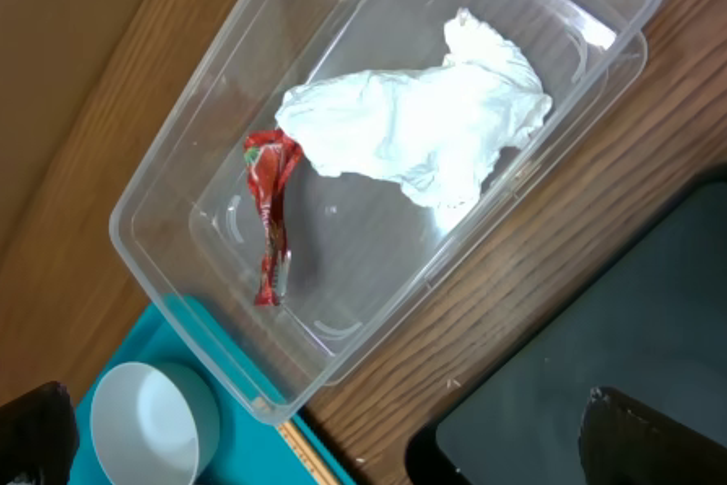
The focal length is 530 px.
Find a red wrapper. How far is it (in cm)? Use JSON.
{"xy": [270, 148], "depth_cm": 39.8}
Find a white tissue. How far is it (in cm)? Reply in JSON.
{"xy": [412, 129], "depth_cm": 33.7}
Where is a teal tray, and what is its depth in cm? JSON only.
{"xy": [256, 471], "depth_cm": 44.5}
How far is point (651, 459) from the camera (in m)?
0.075
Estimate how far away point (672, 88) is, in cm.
30.6
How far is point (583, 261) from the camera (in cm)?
33.1
